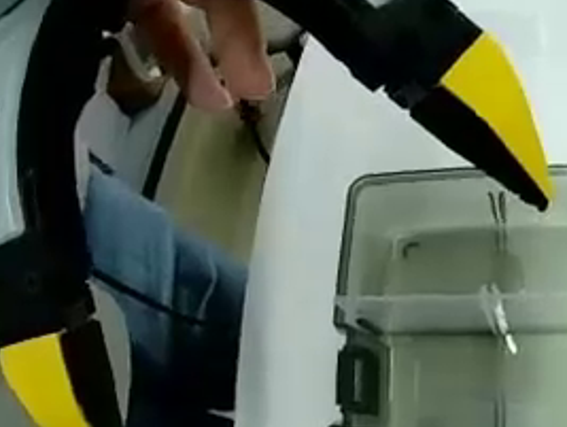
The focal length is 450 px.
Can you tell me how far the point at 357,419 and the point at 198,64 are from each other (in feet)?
0.46

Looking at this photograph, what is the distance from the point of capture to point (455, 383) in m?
0.17

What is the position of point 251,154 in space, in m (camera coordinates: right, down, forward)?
(-0.109, -0.186, 1.413)

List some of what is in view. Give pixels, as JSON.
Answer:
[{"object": "thin transparent divider", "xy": [495, 368]}]

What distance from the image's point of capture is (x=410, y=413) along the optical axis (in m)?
0.17

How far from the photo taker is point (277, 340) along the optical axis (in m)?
0.23

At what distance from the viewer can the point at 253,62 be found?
0.444 ft

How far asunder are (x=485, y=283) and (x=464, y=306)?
4.7 cm

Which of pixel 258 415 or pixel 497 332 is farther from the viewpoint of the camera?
pixel 258 415

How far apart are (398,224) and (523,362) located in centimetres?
8.5

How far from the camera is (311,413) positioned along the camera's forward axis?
0.650 ft

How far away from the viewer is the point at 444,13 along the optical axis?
99 millimetres

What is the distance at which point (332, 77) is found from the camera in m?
0.30

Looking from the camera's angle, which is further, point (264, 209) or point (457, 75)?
point (264, 209)

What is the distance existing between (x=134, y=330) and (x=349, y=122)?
0.676 feet

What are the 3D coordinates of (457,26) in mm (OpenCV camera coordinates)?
(37, -48, 99)

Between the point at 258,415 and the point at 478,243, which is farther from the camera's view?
the point at 258,415

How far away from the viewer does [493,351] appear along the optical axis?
0.546 ft
